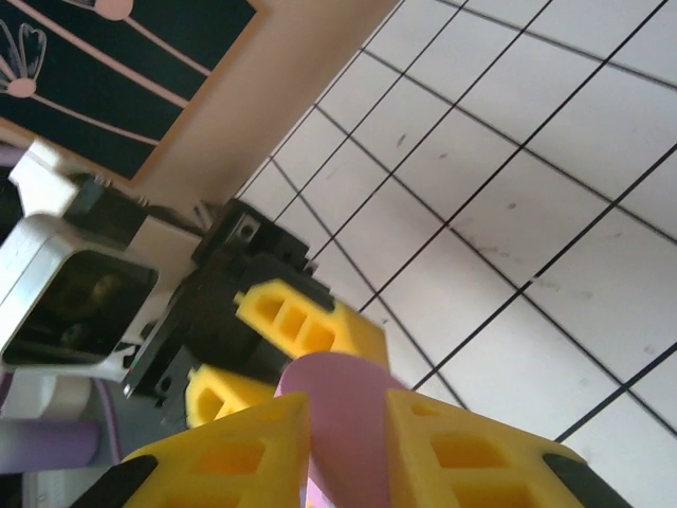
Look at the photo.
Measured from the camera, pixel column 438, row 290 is 39.6 cm away.
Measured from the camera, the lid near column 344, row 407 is 9.9 cm away.
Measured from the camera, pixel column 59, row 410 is 63.4 cm away.
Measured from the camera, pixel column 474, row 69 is 45.6 cm away.
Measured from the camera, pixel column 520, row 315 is 34.5 cm away.
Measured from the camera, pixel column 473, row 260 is 38.6 cm away.
